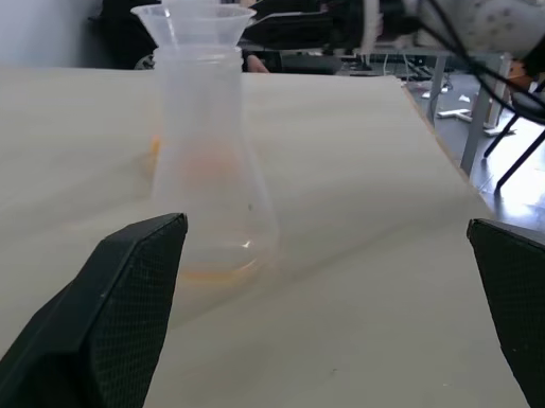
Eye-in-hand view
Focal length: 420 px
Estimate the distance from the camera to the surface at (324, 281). 0.252 m.
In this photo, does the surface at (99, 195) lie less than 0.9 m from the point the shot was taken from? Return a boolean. True
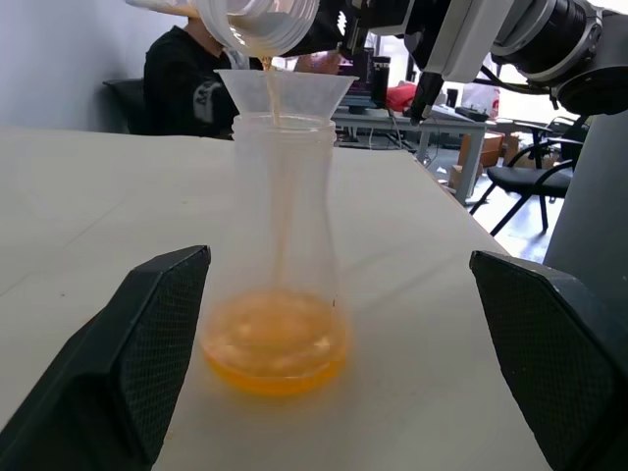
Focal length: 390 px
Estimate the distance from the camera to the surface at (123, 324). 0.061 m.
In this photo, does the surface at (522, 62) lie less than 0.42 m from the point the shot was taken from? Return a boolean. True
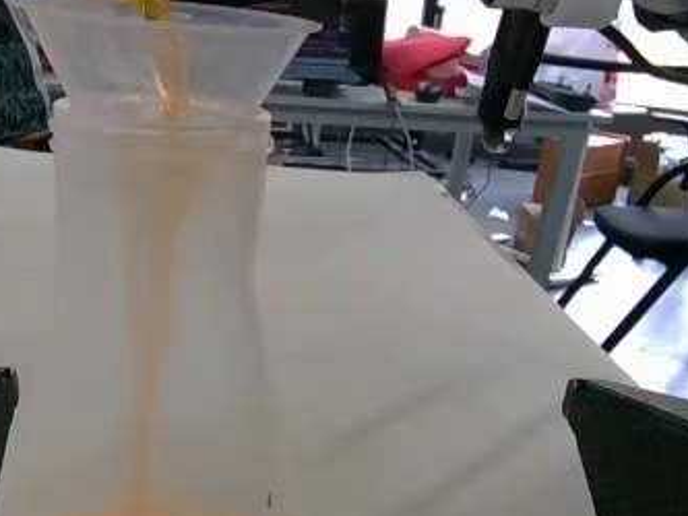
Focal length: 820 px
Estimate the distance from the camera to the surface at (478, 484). 0.294 m.
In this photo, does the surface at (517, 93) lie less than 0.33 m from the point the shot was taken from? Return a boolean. True
